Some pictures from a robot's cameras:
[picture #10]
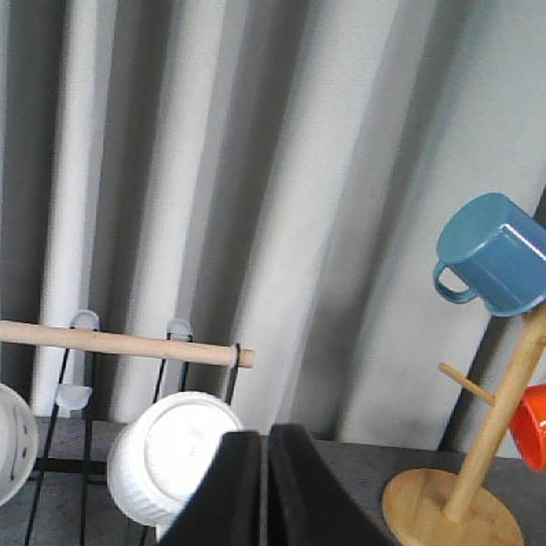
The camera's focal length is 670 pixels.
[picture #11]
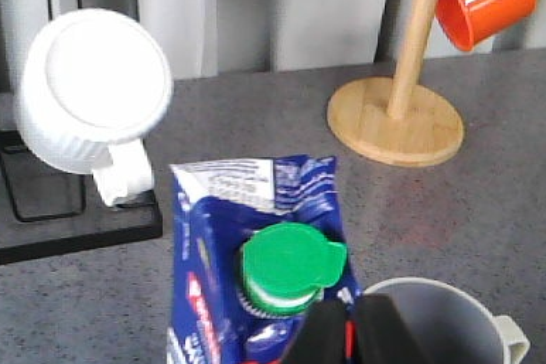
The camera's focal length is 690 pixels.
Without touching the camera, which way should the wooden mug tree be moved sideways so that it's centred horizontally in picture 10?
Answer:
Left
